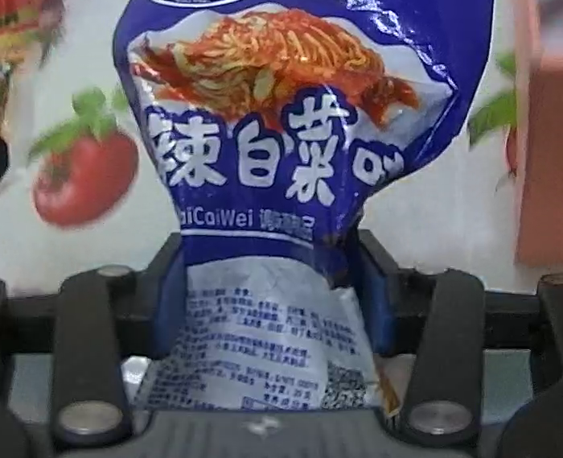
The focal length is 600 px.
**Question:** Tell me: the spot at pixel (398, 36) or the spot at pixel (90, 125), which is nearer the camera?
**Answer:** spot at pixel (398, 36)

**Question:** Estimate the camera's range to the spot at pixel (273, 82). In centimeters, please.
**Answer:** 12.7

**Question:** Could you estimate how far the spot at pixel (187, 262) is from the camera, in centimeters?
**Answer:** 12.6

